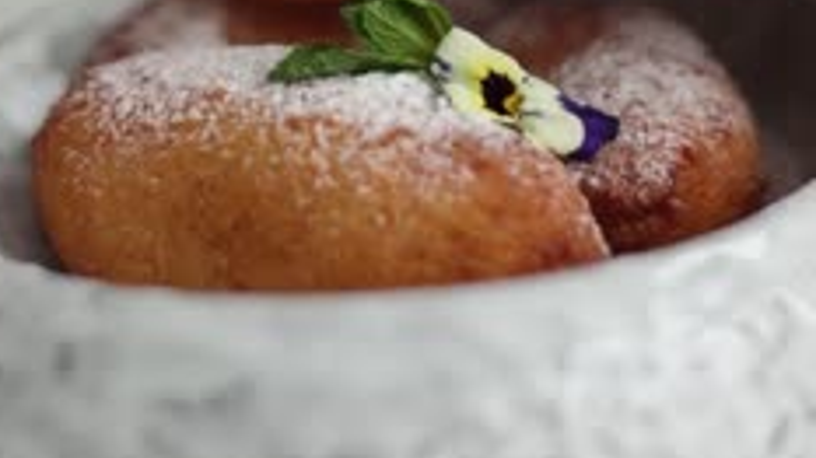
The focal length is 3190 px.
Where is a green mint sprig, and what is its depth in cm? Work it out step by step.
Position in the image: (372, 22)
Edge pixels: (271, 71), (436, 1)
Size in pixels = √((436 - 271)² + (71 - 1)²) = 179 px
Actual size ≈ 2.4 cm
Distance from the camera = focal length · actual size / size in pixels = 3190 · 2.4 / 179 = 42.8 cm
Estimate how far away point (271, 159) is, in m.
0.409
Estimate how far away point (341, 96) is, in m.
0.416
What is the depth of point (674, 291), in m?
0.388
